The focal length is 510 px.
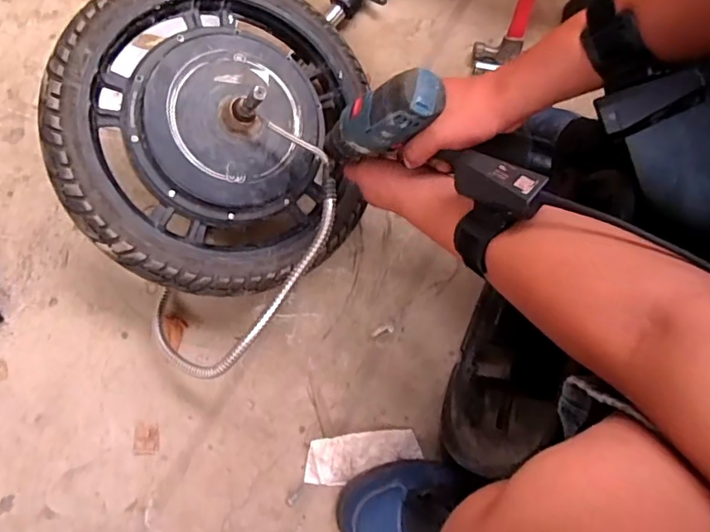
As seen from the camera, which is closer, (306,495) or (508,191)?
(508,191)

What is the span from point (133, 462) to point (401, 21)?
700mm

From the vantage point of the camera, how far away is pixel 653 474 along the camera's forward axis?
244 mm

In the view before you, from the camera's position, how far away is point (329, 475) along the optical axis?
2.033 ft

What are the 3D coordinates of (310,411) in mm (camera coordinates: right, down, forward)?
(-56, 169, 644)

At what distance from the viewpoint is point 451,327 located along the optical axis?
664 millimetres

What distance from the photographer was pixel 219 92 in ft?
1.78

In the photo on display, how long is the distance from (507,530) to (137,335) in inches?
21.23

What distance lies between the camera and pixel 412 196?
475 mm

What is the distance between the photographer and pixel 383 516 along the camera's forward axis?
58.2cm

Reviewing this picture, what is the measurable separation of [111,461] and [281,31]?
0.56 metres

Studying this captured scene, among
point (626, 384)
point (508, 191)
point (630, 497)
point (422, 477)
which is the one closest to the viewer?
point (630, 497)

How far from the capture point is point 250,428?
63.8 cm

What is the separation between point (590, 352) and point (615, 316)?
27 mm

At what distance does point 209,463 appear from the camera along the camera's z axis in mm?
630

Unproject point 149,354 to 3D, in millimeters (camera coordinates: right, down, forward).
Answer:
(-256, 105, 647)

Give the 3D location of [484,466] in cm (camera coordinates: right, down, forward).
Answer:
(11.2, 17.3, 49.0)

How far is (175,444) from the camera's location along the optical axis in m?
0.63

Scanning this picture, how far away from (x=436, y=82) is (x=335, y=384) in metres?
0.39

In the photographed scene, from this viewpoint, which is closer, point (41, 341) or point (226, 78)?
point (226, 78)

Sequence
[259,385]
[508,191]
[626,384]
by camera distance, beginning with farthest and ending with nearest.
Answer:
[259,385]
[508,191]
[626,384]

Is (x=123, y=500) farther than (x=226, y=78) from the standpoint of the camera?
Yes

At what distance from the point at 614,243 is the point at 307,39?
1.478 ft
